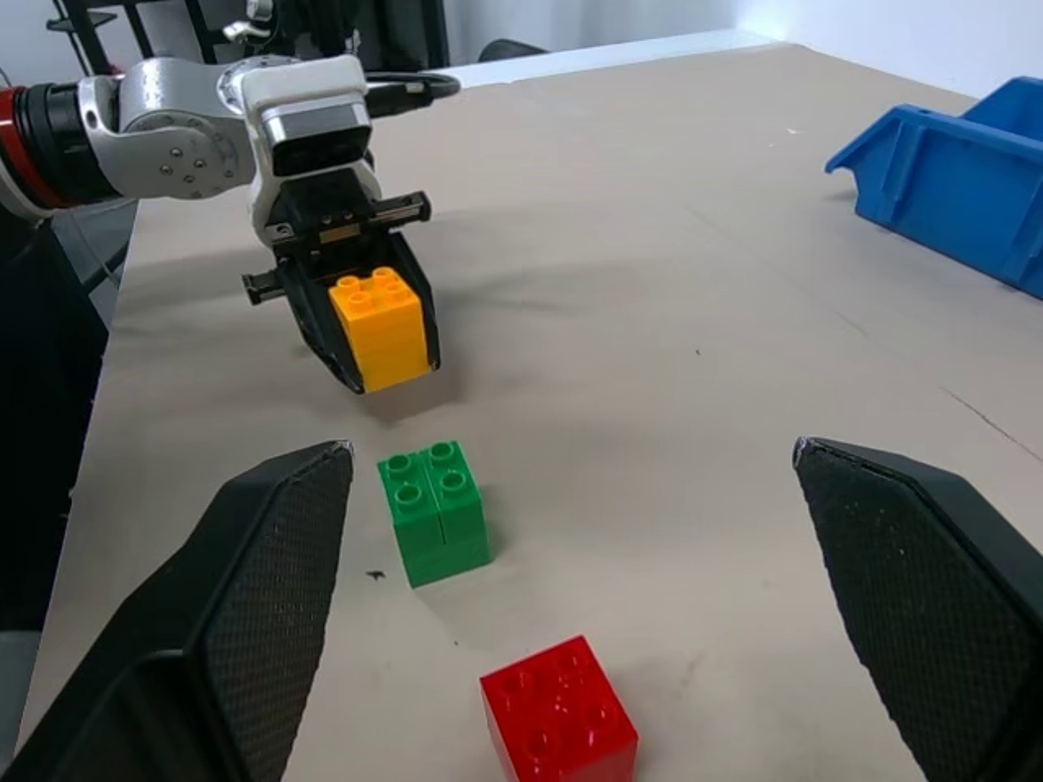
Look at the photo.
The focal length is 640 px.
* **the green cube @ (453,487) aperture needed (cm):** 1.4
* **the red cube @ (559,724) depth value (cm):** 16.2
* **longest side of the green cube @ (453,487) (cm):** 3.6
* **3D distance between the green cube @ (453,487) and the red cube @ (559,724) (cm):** 8.2
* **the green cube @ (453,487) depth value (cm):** 21.7
